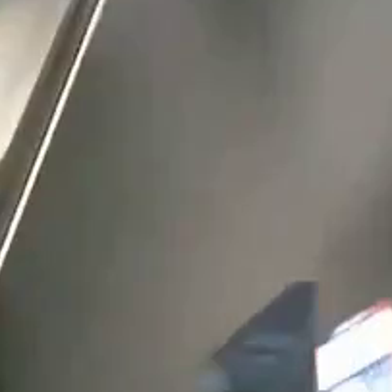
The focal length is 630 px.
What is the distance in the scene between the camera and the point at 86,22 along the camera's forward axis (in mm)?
451

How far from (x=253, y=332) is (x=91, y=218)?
302 mm

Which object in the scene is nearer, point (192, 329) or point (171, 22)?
point (192, 329)

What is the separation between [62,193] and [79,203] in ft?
0.05

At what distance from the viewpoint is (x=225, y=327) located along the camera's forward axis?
318 mm

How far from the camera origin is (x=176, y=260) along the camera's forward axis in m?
0.34

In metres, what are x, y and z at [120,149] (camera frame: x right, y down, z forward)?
(-0.043, -0.028, 0.392)

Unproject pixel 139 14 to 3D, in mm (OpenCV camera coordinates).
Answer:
(-35, -122, 438)

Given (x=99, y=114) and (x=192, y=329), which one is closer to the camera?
(x=192, y=329)

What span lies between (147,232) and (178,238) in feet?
0.06

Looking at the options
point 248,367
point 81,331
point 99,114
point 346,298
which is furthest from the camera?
point 99,114

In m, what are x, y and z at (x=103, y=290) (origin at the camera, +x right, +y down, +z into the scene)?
(-0.047, 0.051, 0.353)

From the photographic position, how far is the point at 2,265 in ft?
1.26

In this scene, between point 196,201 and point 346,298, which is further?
point 196,201

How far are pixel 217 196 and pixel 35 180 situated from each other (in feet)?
0.39

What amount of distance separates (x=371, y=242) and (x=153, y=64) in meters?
0.19

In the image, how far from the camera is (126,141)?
39.3cm

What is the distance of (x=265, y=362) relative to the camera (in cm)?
7.2

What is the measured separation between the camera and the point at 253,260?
329 mm

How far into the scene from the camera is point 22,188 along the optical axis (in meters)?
0.40

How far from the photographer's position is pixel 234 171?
0.36 metres

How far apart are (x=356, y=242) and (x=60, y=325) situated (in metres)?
0.16

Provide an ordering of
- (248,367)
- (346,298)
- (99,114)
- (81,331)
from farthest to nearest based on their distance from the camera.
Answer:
(99,114) > (81,331) > (346,298) > (248,367)
